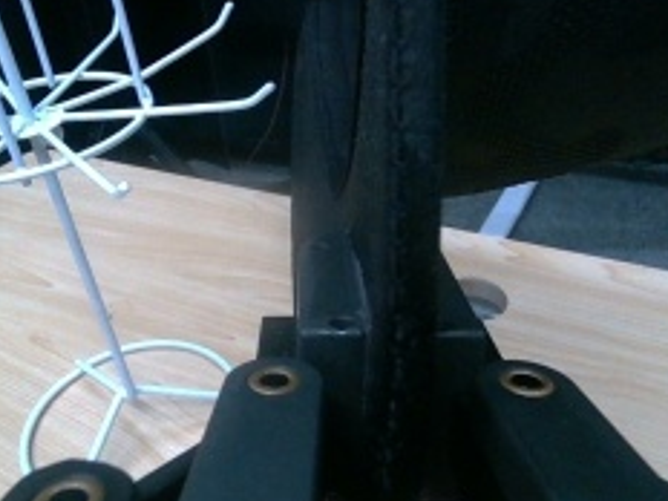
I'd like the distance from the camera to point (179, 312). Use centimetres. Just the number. 46.7
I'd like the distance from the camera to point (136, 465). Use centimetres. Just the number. 35.3
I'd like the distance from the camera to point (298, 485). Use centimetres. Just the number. 5.6
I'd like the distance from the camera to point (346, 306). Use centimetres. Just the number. 8.2
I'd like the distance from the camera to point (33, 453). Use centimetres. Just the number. 36.3
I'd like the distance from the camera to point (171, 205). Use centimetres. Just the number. 59.9
